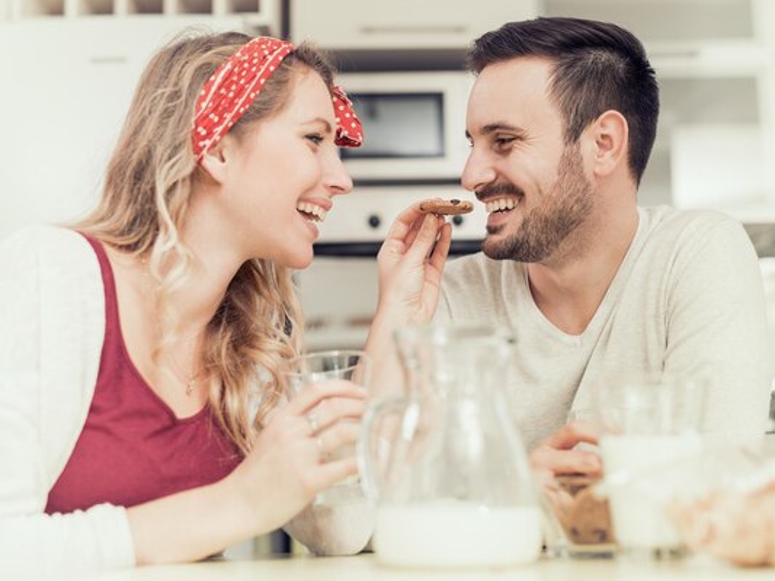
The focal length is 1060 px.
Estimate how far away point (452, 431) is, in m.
0.742
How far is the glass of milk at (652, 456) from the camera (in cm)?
78.6
